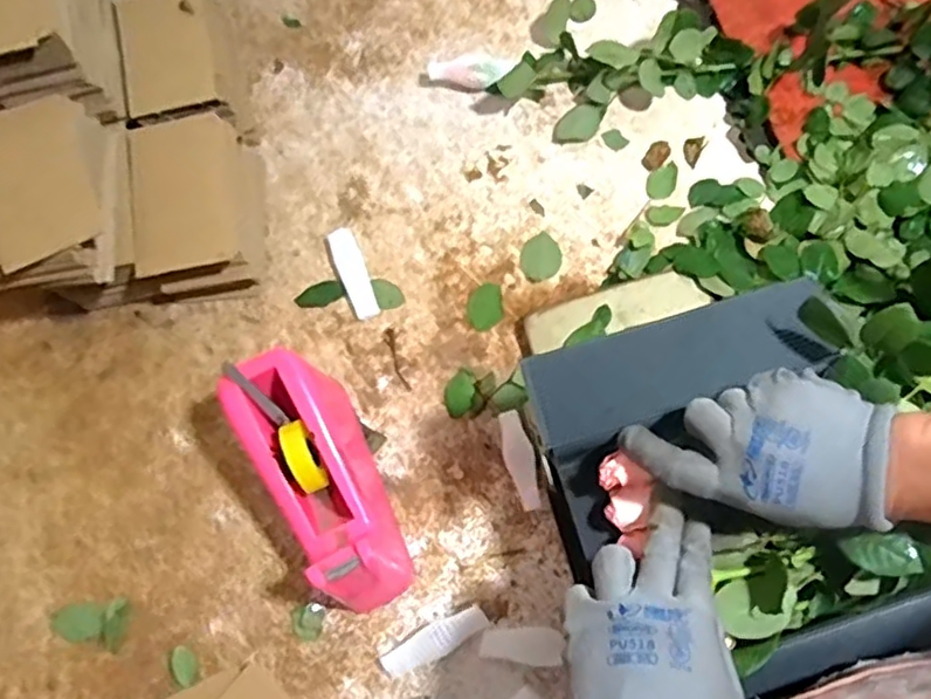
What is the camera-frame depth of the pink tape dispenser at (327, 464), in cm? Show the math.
Edge pixels: (260, 353), (387, 603)
Real span across the view ~ 22.1 cm
Span in pixels = sqrt((387 - 260)**2 + (603 - 353)**2) = 280 px
Focal length ~ 740 px
Distance from the camera = focal length * real span / span in pixels = 740 * 22.1 / 280 = 58.4 cm
